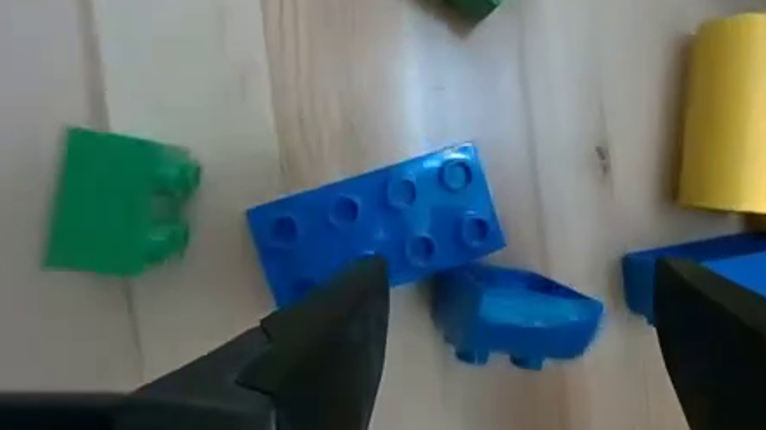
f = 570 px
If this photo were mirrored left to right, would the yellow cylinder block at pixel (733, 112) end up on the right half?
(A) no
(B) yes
A
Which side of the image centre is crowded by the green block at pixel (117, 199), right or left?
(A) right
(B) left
B
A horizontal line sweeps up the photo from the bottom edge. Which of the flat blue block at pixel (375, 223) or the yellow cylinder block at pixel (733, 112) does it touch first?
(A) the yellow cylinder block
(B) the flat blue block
B
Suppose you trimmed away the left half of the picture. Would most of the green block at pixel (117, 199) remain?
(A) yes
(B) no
B
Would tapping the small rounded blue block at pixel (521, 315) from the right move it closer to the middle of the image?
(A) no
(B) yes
B
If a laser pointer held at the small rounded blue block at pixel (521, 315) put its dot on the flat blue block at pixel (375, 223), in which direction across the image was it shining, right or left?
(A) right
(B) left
B
